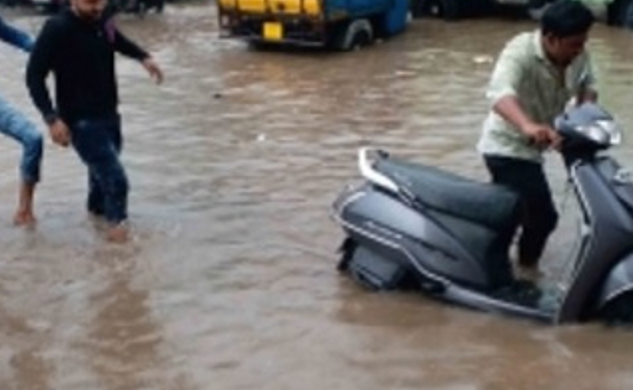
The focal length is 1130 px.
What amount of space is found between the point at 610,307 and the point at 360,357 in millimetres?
1024

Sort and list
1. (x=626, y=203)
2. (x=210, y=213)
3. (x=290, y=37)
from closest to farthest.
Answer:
(x=626, y=203)
(x=210, y=213)
(x=290, y=37)

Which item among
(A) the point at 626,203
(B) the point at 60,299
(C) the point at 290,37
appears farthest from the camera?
(C) the point at 290,37

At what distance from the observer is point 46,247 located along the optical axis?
6120 mm

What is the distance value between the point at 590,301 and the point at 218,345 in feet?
5.03

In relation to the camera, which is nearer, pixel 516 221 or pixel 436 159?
pixel 516 221

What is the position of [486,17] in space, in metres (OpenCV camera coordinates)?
(2.29, -2.39, 15.18)

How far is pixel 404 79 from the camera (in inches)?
428

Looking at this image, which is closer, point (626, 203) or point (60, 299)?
point (626, 203)

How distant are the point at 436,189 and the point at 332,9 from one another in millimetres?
7522

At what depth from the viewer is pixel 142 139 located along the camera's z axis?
8801 mm

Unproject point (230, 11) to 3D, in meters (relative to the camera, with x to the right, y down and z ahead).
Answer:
(-0.95, -2.05, 12.75)

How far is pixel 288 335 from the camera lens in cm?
474

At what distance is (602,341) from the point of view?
4.41 meters

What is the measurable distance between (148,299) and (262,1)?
759cm

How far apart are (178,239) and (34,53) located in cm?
122

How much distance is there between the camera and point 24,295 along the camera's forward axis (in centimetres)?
539

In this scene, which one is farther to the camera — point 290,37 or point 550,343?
point 290,37

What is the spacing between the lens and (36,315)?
5.12 meters

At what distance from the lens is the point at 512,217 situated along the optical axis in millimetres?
4734

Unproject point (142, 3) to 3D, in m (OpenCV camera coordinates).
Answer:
(-2.55, -2.81, 16.84)

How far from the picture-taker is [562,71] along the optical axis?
15.6ft

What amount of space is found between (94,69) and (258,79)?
535cm
